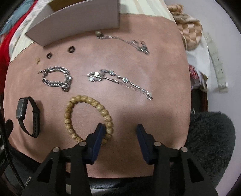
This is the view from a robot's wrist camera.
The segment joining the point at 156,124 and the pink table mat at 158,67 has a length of 86 millimetres.
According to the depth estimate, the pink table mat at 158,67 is 128 millimetres from the camera.
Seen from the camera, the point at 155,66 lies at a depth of 128 millimetres.
